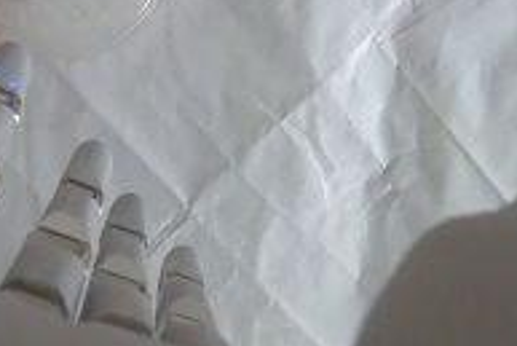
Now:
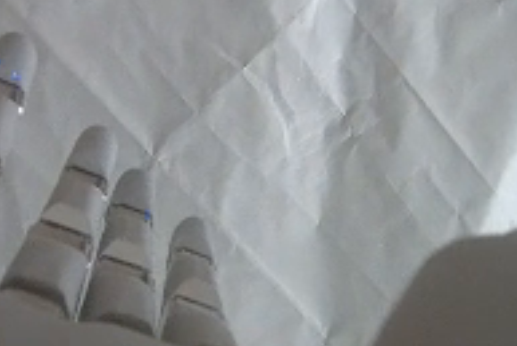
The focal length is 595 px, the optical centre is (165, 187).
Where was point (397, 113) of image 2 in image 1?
[442, 167]
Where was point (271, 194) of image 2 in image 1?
[310, 248]
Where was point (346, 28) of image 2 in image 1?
[388, 80]
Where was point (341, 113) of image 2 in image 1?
[382, 166]
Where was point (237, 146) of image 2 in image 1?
[274, 198]
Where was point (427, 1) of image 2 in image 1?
[472, 53]
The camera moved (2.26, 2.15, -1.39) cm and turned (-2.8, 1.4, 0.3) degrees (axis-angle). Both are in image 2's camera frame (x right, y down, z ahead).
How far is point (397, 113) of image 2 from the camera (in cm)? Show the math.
Match in image 1: (442, 167)
Lens distortion: small, but non-square pixels can throw off triangulation
Depth by eye ≈ 61.9 cm
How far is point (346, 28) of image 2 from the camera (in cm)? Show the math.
Match in image 1: (388, 80)
Lens distortion: small, but non-square pixels can throw off triangulation
Depth by eye ≈ 60.5 cm
